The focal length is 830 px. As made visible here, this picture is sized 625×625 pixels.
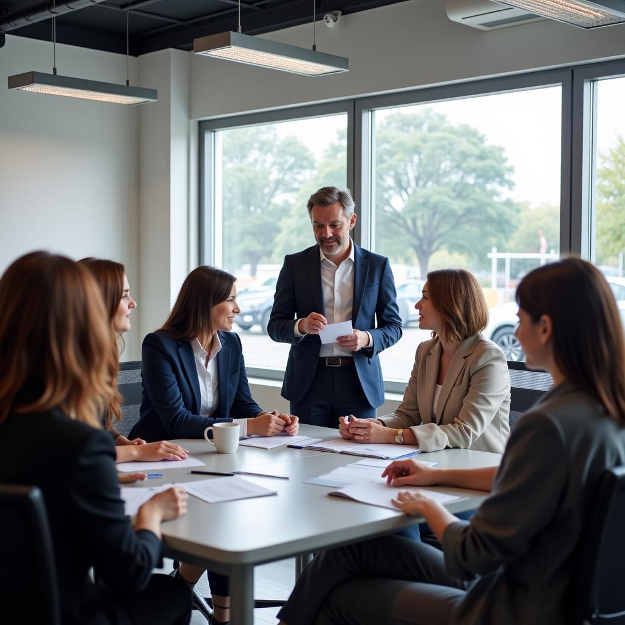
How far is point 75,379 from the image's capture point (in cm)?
162

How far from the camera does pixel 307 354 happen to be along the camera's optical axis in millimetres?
3891

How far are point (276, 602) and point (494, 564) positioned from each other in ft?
6.04

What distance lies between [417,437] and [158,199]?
409 cm

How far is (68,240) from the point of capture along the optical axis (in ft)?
19.7

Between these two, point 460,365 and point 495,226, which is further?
point 495,226

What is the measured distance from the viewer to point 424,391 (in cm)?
299

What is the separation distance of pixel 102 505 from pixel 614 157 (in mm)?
3517

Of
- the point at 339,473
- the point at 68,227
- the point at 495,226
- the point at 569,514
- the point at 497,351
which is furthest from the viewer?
the point at 68,227

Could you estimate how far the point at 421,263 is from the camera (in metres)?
5.12

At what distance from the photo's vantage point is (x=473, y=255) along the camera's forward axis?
486 centimetres

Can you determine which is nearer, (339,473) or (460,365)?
(339,473)

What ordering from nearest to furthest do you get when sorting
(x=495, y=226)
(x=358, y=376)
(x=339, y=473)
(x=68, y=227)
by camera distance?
(x=339, y=473), (x=358, y=376), (x=495, y=226), (x=68, y=227)

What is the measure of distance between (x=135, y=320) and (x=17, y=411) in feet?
16.3

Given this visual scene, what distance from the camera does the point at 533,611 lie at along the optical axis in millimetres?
1641

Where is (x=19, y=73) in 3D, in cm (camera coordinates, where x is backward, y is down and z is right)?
(-561, -161, -197)

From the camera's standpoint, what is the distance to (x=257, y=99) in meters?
5.78

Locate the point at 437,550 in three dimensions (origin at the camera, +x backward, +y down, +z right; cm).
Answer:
(-224, 64, 34)

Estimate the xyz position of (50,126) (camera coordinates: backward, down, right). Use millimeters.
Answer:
(-5902, -1322, -1855)

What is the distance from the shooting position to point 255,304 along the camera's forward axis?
6.07 m

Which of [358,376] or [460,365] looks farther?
[358,376]

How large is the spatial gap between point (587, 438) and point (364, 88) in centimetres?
388

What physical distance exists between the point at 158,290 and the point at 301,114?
173cm
